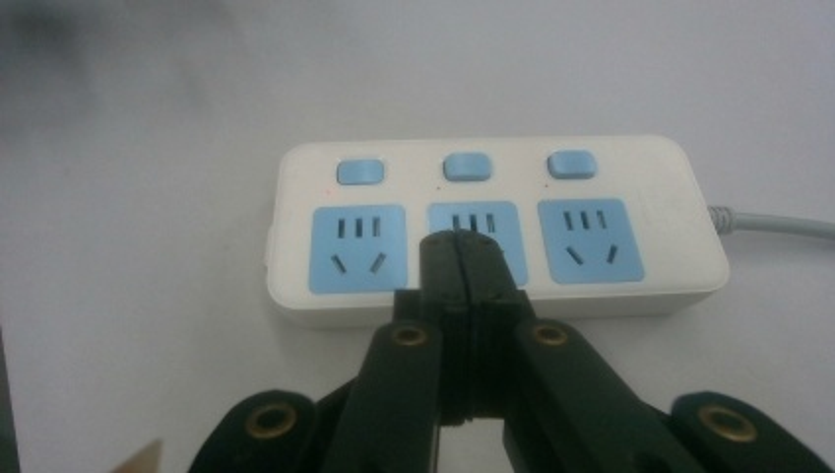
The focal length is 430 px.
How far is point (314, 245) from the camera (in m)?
0.153
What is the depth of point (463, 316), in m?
0.082
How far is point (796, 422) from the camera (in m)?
0.158
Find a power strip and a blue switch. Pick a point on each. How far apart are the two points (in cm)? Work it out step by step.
Power strip: at (589, 207), depth ≈ 16.2 cm
Blue switch: at (467, 166), depth ≈ 16.6 cm
Difference across the image ≈ 4.9 cm
Depth difference = 16.6 − 16.2 = 0.4 cm
Total distance = √(difference across the image² + depth difference²) = √(4.9² + 0.4²) = 4.9 cm
